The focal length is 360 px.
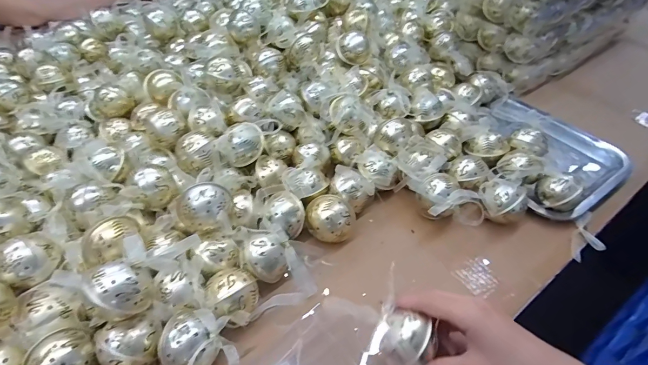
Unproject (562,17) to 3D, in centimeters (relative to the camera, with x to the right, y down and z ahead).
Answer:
(44.3, -30.5, 66.5)

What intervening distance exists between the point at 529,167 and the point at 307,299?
34.1 cm

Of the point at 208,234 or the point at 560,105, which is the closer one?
the point at 208,234

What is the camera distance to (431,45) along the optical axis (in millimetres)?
705

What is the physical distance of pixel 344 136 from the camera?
0.526 meters

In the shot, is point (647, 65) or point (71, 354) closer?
point (71, 354)

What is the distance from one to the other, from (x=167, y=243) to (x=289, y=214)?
138mm

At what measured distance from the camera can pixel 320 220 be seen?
1.411 feet

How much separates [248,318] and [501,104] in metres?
0.581

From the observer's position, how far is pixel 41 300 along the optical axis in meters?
0.340

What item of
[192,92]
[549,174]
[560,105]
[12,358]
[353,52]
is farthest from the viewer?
[560,105]

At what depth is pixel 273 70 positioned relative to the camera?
571mm

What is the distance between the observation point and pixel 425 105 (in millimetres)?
553

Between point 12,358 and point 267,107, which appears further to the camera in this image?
point 267,107

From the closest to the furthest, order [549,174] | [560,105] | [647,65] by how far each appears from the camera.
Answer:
[549,174] → [560,105] → [647,65]

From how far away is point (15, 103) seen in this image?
1.846 ft

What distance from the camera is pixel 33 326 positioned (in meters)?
0.333

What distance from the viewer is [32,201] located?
0.431 m

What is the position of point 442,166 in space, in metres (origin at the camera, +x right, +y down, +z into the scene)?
(0.168, -0.022, 0.505)

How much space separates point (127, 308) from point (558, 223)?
1.672 ft

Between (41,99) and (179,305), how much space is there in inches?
19.58

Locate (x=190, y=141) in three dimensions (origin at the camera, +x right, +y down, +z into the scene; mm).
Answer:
(-165, -50, 442)

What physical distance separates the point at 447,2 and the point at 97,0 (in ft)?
3.078
